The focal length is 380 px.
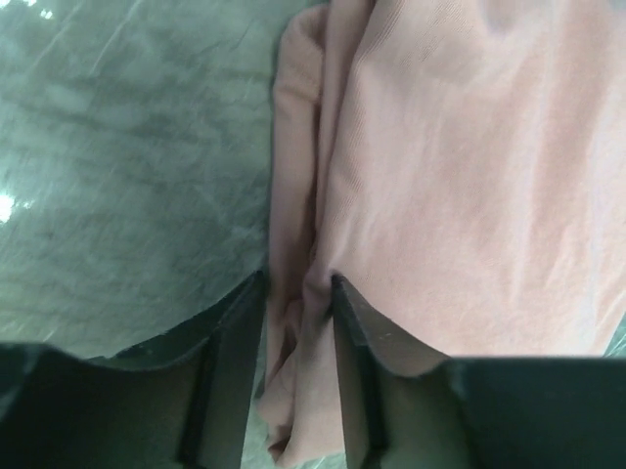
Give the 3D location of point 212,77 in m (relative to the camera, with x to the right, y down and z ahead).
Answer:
(-0.030, -0.049, 0.116)

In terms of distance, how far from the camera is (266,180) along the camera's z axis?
0.138 metres

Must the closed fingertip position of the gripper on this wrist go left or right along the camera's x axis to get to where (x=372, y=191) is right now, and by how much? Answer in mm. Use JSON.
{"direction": "right", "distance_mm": 28}

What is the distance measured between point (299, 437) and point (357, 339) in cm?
10.4

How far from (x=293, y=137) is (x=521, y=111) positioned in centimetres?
10.2

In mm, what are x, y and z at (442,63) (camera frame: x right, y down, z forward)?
(47, -62, 136)

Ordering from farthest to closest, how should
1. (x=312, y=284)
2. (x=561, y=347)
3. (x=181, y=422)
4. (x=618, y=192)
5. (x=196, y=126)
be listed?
(x=561, y=347) → (x=618, y=192) → (x=312, y=284) → (x=196, y=126) → (x=181, y=422)

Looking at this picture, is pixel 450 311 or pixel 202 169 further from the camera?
pixel 450 311

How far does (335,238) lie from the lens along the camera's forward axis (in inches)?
5.46

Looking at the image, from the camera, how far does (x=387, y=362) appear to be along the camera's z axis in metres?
0.068

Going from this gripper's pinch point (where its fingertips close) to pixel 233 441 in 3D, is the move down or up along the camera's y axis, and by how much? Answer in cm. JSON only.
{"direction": "down", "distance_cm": 3.8}

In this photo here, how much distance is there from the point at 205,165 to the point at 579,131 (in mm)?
173

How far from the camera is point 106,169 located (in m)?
0.112

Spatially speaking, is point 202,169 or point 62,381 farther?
point 202,169

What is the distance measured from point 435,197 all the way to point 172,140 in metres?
0.105

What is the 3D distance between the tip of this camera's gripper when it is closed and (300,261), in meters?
0.008

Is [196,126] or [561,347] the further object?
[561,347]

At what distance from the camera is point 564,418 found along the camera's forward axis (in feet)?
0.099

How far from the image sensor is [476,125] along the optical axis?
157 millimetres

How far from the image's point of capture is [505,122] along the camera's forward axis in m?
0.161

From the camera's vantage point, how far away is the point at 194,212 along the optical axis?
0.130 meters

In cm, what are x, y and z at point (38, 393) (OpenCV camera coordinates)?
(-2.6, 1.5, 3.5)

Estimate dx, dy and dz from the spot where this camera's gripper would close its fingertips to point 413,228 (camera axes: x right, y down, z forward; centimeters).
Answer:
(4.9, -2.1, 1.2)

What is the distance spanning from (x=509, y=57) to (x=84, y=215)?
16.1 cm

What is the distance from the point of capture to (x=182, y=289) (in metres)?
0.138

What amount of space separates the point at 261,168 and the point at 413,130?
2.32 inches

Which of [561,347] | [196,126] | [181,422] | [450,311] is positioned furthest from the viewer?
[561,347]
